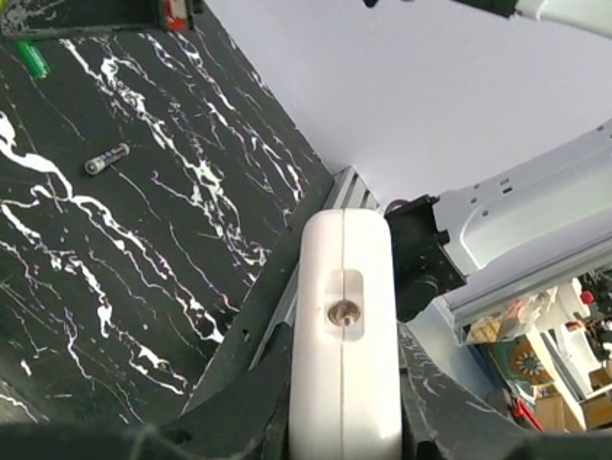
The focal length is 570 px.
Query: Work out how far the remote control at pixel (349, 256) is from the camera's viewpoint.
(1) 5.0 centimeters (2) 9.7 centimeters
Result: 2
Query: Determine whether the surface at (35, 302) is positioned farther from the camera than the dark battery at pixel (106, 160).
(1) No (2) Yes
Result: 1
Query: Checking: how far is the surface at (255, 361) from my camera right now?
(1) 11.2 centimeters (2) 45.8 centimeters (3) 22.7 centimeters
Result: 2
